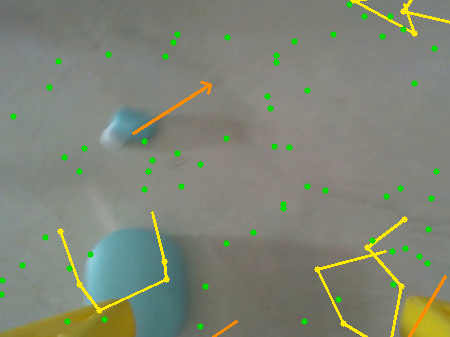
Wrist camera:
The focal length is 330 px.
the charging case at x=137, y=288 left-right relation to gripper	left
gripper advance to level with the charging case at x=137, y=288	4.5 centimetres
